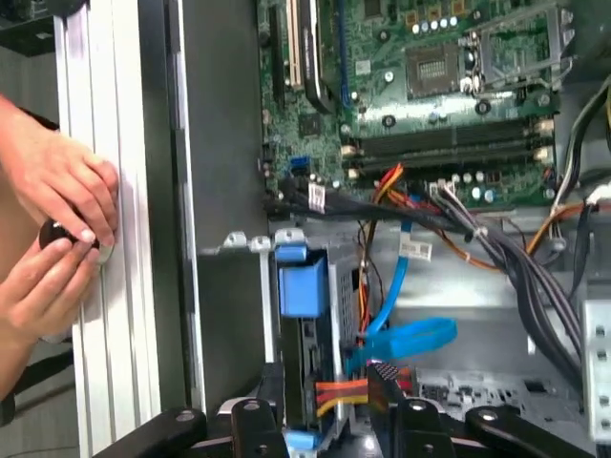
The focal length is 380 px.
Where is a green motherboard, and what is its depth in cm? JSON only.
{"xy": [412, 100], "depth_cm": 32.2}
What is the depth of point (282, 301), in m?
0.211
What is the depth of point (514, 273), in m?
0.235
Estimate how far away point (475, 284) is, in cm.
32.3
